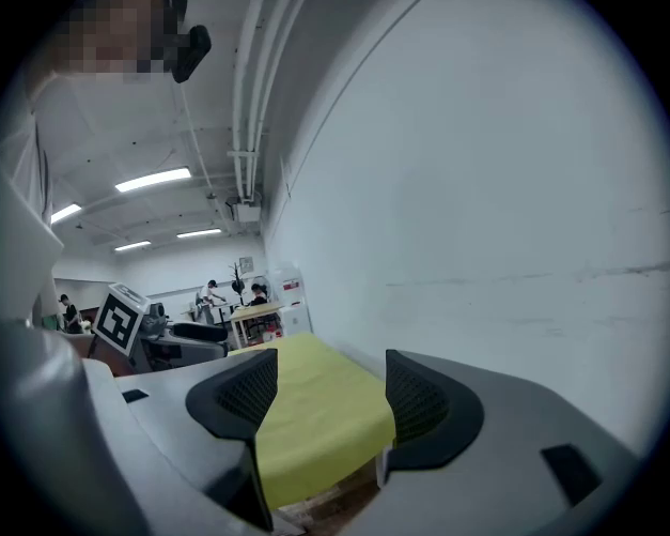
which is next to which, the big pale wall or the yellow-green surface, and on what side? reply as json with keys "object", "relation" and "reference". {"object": "big pale wall", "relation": "to the right of", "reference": "yellow-green surface"}
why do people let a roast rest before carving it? resting lets the juices settle back into the meat so fewer run out when it's cut.
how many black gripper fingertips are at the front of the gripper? two fingertips
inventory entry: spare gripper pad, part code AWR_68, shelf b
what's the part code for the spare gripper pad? the part code is AWR_68.
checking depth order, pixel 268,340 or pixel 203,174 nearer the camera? Pixel 268,340
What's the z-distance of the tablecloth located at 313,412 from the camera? Around 384 mm
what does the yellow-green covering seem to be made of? fabric, by the look of it
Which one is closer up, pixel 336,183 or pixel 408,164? Pixel 408,164
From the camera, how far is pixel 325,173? Around 971 mm
